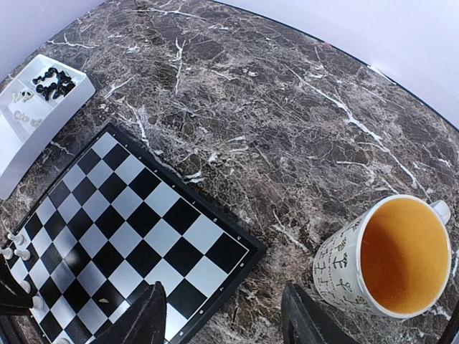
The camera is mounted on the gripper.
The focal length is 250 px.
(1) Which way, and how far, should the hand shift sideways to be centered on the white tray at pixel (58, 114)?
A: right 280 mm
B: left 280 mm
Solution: B: left 280 mm
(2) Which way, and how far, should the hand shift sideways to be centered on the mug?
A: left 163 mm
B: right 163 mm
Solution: B: right 163 mm
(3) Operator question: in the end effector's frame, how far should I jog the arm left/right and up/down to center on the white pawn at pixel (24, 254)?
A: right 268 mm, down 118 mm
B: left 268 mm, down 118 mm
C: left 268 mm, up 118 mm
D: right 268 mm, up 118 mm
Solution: B: left 268 mm, down 118 mm
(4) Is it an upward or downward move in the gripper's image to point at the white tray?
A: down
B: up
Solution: B: up
